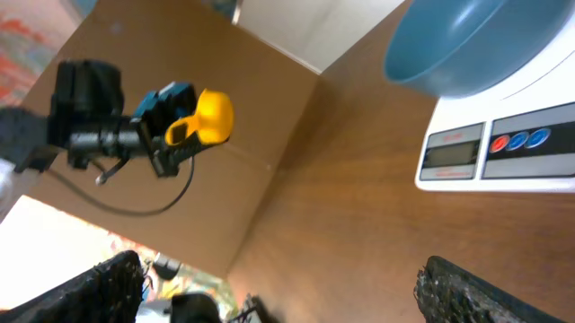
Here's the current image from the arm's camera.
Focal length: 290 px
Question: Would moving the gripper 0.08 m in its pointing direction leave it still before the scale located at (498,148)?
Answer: yes

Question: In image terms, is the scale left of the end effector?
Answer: no

